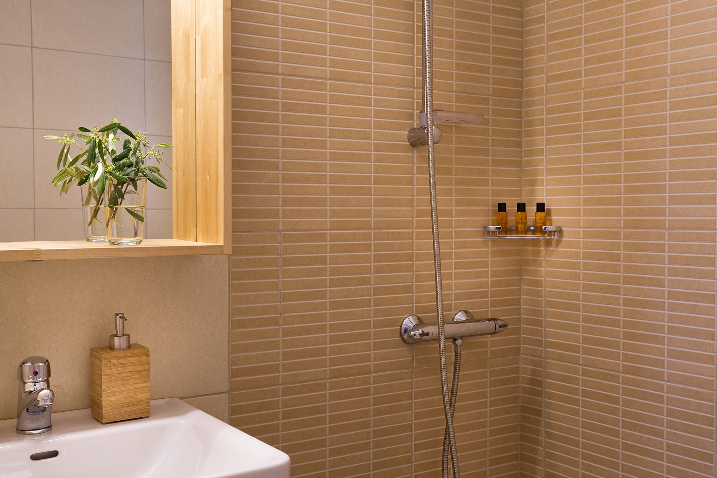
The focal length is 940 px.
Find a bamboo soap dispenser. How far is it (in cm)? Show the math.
Location: (119, 377)
Endpoints: (118, 420), (119, 313)
Apparent size = √((119 − 118)² + (420 − 313)²) = 107 px
Physical size ≈ 19.4 cm
Distance from the camera = focal length × physical size ÷ apparent size = 940 × 19.4 ÷ 107 = 170.4 cm
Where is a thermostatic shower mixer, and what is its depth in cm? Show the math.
Location: (451, 327)
Endpoints: (400, 331), (507, 323)
Apparent size = √((507 − 400)² + (331 − 323)²) = 107 px
Physical size ≈ 24.7 cm
Distance from the camera = focal length × physical size ÷ apparent size = 940 × 24.7 ÷ 107 = 217.0 cm
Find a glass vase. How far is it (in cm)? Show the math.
Location: (125, 211)
Endpoints: (123, 245), (127, 182)
Apparent size = √((127 − 123)² + (245 − 182)²) = 63 px
Physical size ≈ 11.5 cm
Distance from the camera = focal length × physical size ÷ apparent size = 940 × 11.5 ÷ 63 = 171.6 cm
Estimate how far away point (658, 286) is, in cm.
207.4
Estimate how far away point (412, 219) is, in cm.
219.9
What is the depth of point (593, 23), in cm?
221.7
